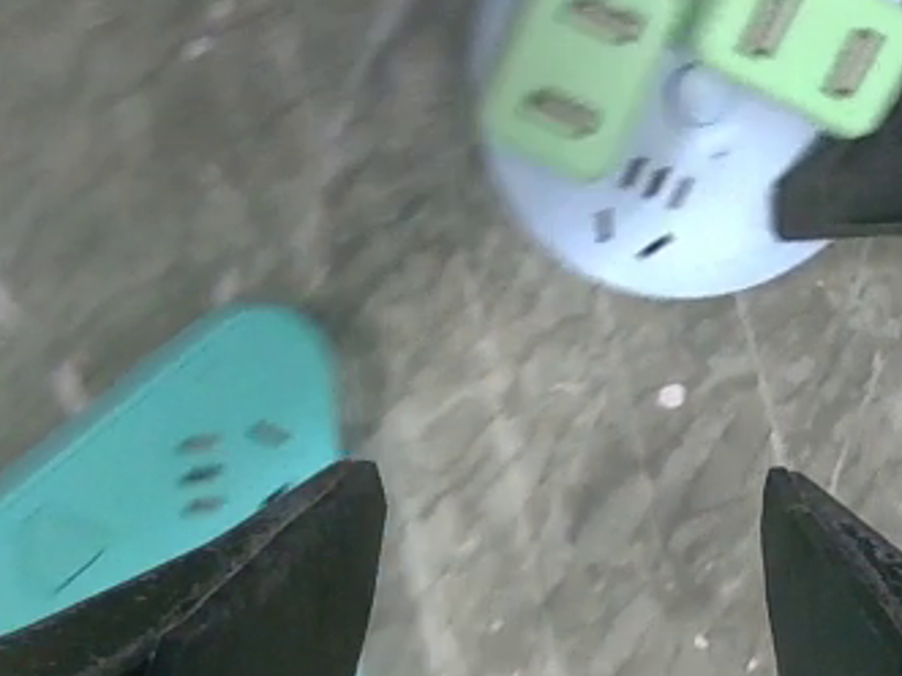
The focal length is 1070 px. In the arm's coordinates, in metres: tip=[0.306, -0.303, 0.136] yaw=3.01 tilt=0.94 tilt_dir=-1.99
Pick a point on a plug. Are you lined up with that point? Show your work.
Plug: pixel (595, 28)
Going straight down, the gripper lands at: (447, 452)
Gap right in the image ≈ 0.008 m
Gap up in the image ≈ 0.078 m
Image right, in the arm's axes = (cos(yaw), sin(yaw)) = (cos(3.01), sin(3.01)) = (-0.991, 0.131)
Image up, in the arm's axes = (-sin(yaw), cos(yaw)) = (-0.131, -0.991)
Move = gap right × image right + gap up × image up = 0.008 × (-0.991, 0.131) + 0.078 × (-0.131, -0.991) = (-0.018, -0.076) m
Target = tip + move = (0.306, -0.303) + (-0.018, -0.076) = (0.288, -0.379) m
Distance to move = √((-0.018)² + (-0.076)²) = 0.078 m
Lined up (within 0.02 m)? 0.078 ≥ 0.02, so no
